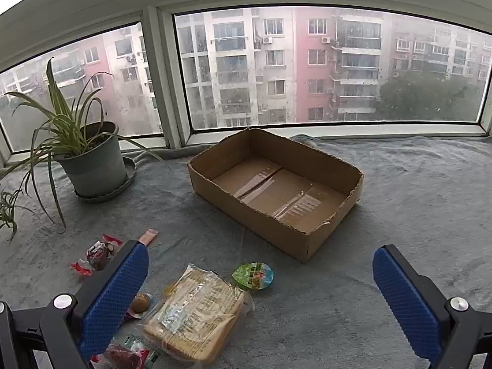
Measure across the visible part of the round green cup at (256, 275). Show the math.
Actual size ≈ 5.1 cm
Edge pixels: (232, 275), (273, 275)
Size in pixels = 273 - 232 = 41 px
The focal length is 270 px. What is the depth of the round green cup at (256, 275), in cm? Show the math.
Distance = focal length × actual size / size in pixels = 270 × 5.1 / 41 = 33.6 cm
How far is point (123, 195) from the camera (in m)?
0.49
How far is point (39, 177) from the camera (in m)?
0.56
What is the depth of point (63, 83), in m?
0.55
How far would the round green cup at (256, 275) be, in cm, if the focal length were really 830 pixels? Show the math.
Distance = focal length × actual size / size in pixels = 830 × 5.1 / 41 = 103.2 cm
